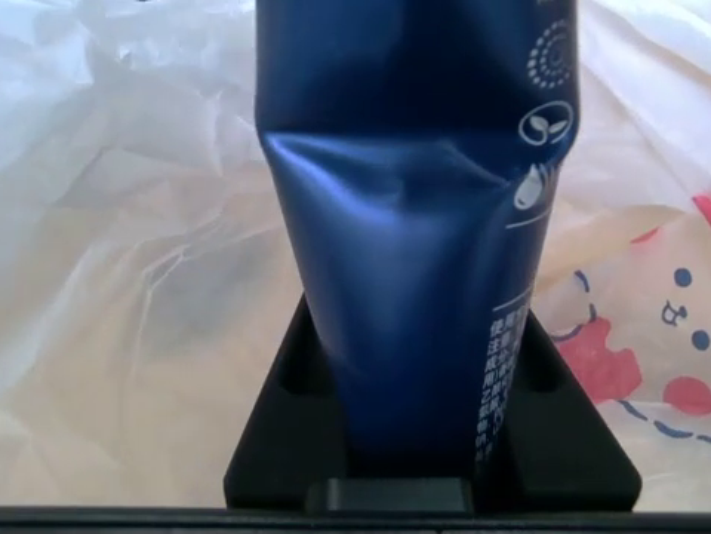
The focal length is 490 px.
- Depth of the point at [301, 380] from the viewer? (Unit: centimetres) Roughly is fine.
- Maybe 8 cm.
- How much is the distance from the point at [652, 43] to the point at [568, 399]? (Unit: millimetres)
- Estimated: 118 mm.
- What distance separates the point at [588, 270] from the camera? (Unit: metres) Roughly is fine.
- The camera is 0.19 m from the point at [588, 270].
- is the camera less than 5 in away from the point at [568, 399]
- Yes
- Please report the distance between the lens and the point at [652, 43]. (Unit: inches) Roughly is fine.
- About 5 in.
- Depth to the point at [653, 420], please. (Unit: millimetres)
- Roughly 167 mm.
